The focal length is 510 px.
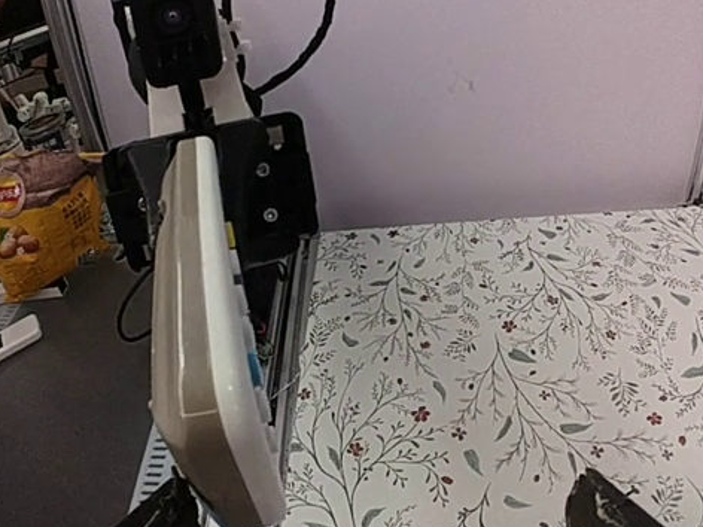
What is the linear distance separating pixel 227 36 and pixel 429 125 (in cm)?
57.1

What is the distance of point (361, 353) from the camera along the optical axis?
584 mm

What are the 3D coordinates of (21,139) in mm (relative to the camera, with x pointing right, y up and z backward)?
(-905, 328, -1159)

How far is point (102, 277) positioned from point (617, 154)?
877mm

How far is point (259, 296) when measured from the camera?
25.39 inches

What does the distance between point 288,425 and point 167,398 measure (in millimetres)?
452

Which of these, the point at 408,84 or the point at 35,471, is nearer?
the point at 35,471

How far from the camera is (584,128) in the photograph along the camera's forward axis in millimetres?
735

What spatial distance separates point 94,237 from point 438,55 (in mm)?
598

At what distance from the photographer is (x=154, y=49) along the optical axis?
0.643 feet

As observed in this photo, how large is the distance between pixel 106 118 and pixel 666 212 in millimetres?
923

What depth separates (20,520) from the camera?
42.4cm

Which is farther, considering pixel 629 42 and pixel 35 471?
pixel 629 42

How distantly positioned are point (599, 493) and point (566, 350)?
0.510 meters

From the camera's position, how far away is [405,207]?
0.825m

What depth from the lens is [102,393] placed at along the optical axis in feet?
1.855

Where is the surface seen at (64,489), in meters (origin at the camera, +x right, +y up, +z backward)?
(-0.314, -0.247, -0.459)

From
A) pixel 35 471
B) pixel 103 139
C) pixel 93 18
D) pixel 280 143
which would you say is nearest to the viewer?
pixel 280 143

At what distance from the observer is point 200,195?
13.6cm

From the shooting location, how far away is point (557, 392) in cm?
50.0

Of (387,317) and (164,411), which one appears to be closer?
(164,411)

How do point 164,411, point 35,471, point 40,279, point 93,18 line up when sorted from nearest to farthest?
point 164,411
point 35,471
point 93,18
point 40,279

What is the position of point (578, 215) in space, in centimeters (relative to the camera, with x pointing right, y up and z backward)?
(36.4, 7.6, -75.6)
